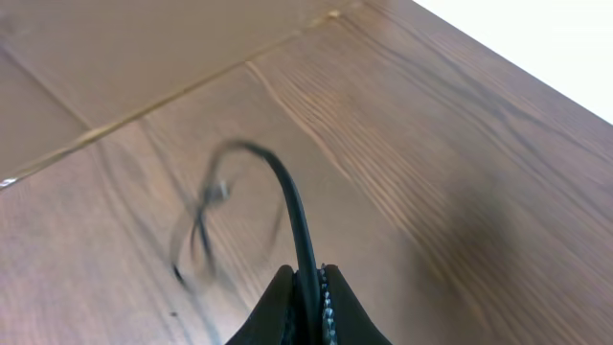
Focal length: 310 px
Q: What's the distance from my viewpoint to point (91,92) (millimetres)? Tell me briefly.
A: From the lens, point (91,92) is about 429 mm away.
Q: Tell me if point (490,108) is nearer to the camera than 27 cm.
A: no
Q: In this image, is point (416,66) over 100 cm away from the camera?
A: no
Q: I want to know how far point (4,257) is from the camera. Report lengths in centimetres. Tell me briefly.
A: The distance from the camera to point (4,257) is 38.5 cm.
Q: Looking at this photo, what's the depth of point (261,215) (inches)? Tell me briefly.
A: The camera sees point (261,215) at a depth of 15.5 in.
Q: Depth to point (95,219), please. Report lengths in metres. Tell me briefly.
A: Relative to the camera, point (95,219) sits at a depth of 0.403 m.
